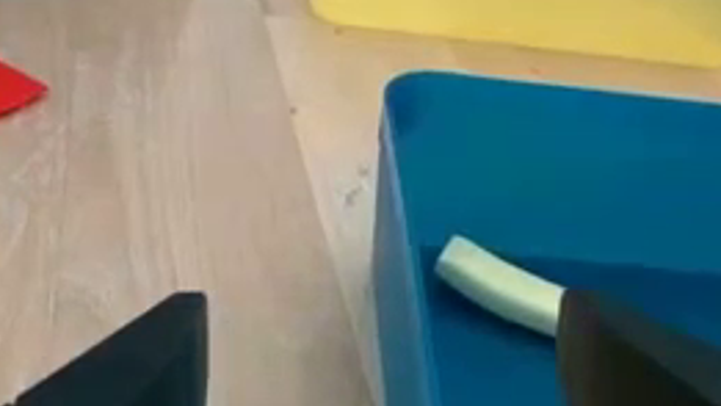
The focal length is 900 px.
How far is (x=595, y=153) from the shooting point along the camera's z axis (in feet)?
1.056

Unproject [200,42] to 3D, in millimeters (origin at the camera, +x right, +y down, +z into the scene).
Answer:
(-79, -78, 430)

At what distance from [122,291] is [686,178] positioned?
0.201 meters

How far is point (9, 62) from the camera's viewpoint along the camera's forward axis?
0.388m

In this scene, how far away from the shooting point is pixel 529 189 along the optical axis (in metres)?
0.324

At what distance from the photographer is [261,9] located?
471mm

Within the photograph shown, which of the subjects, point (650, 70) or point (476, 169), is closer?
point (476, 169)

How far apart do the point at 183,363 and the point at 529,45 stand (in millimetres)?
422

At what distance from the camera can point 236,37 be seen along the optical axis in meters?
0.441

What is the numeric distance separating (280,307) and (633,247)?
137 millimetres

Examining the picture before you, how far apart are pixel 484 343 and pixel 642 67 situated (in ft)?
0.813

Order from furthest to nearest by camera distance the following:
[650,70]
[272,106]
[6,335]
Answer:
1. [650,70]
2. [272,106]
3. [6,335]

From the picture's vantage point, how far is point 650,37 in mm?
483

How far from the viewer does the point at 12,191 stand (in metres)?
0.319

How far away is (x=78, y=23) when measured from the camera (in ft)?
1.396

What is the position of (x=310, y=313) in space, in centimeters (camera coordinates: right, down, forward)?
(-1.7, 3.6, 29.7)

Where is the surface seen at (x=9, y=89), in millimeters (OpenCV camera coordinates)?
(-148, -48, 367)

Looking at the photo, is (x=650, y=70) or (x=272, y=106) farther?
(x=650, y=70)

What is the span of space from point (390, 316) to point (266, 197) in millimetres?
104

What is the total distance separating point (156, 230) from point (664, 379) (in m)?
0.252

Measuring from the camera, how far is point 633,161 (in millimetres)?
326

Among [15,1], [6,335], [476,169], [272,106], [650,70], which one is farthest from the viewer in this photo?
[650,70]

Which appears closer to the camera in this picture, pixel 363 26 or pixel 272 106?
pixel 272 106
